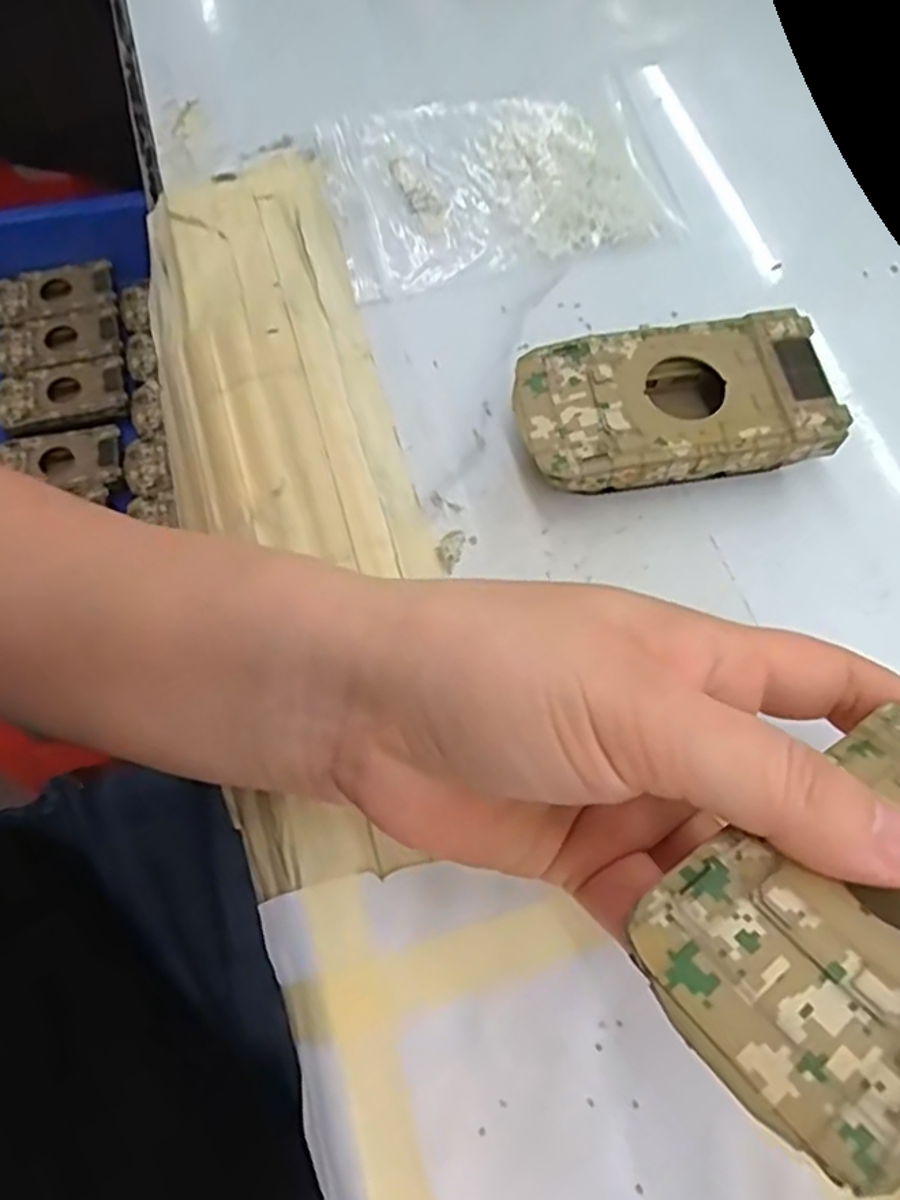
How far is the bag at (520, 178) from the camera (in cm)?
29.4
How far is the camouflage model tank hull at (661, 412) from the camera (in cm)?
24.8
